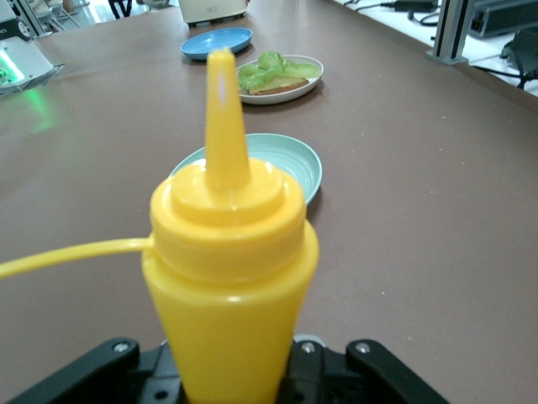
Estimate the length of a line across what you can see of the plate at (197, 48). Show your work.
True size ≈ 19.6 cm
Edges: (181, 52), (251, 34)
Size in pixels = √((251 - 181)² + (52 - 34)²) = 72 px
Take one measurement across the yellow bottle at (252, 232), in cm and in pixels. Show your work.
True size ≈ 4.0 cm
Edges: (151, 217), (317, 243)
Size in pixels = √((317 - 151)² + (243 - 217)²) = 168 px
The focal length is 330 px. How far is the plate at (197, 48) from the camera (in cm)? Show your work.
Depth = focal length · true size / size in pixels = 330 · 19.6 / 72 = 89.8 cm
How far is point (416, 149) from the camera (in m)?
0.437
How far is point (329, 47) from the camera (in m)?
0.780
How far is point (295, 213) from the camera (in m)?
0.072
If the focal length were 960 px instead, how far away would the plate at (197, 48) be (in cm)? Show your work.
Depth = focal length · true size / size in pixels = 960 · 19.6 / 72 = 261.3 cm
